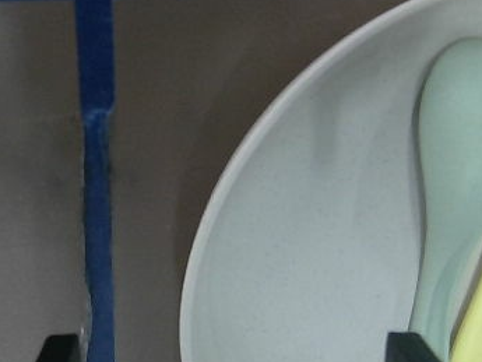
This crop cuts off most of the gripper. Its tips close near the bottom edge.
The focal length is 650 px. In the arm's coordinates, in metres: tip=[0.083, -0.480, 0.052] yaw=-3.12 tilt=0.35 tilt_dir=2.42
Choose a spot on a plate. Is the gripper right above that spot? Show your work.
Plate: at (302, 273)
Spot straight below the gripper: (177, 243)
Offset right in the image ≈ 0.044 m
Offset up in the image ≈ -0.017 m
Image right, in the arm's axes = (cos(yaw), sin(yaw)) = (cos(-3.12), sin(-3.12)) = (-1.000, -0.022)
Image up, in the arm's axes = (-sin(yaw), cos(yaw)) = (0.022, -1.000)
Move = offset right * image right + offset up * image up = 0.044 * (-1.000, -0.022) + (-0.017) * (0.022, -1.000) = (-0.044, 0.016) m
Goal = tip + move = (0.083, -0.480) + (-0.044, 0.016) = (0.039, -0.464) m
Distance to move = sqrt((-0.044)^2 + 0.016^2) = 0.047 m
Lined up (within 0.02 m)? 0.047 >= 0.02, so no
